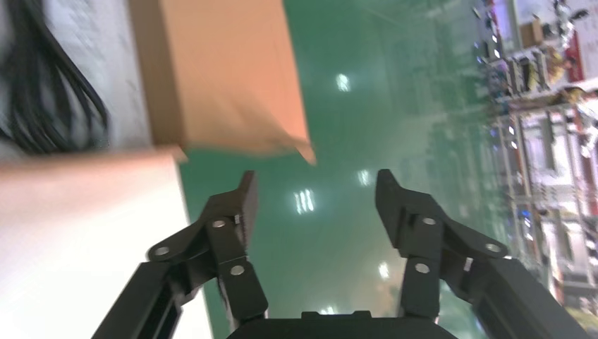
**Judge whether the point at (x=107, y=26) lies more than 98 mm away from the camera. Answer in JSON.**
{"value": true}

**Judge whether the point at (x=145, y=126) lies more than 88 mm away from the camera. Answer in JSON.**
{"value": true}

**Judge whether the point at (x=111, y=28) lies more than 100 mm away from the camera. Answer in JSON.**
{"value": true}

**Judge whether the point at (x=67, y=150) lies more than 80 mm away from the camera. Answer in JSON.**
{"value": true}

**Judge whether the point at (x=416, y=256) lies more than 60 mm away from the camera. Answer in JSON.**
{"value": true}

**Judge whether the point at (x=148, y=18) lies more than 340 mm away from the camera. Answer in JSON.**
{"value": false}

